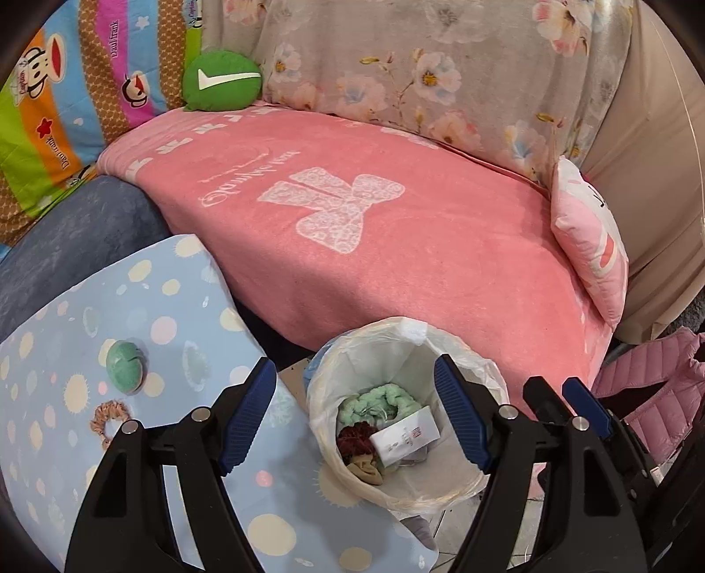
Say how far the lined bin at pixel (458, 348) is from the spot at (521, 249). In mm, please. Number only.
299
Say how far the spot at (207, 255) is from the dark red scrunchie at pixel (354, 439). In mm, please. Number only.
404
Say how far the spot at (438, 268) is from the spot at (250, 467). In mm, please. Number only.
388
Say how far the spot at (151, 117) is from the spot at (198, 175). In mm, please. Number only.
647
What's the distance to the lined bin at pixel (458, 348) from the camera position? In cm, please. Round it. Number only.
34
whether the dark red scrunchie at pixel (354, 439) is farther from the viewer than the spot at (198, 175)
No
